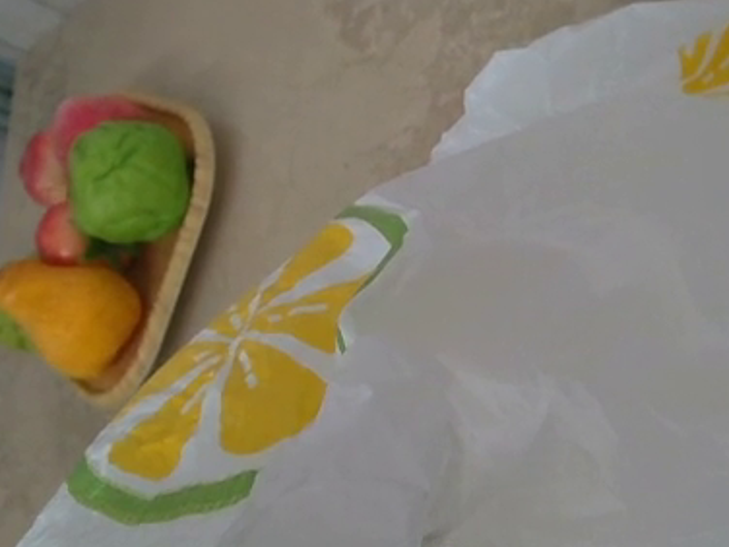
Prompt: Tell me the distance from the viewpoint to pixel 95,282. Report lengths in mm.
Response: 467 millimetres.

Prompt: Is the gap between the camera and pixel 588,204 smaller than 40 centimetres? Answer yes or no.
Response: Yes.

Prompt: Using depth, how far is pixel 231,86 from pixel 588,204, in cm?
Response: 33.2 centimetres.

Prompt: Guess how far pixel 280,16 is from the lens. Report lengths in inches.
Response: 18.9 inches.

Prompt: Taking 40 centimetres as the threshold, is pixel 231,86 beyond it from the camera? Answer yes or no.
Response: Yes.

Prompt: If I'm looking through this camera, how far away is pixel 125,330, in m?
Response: 0.469 metres.

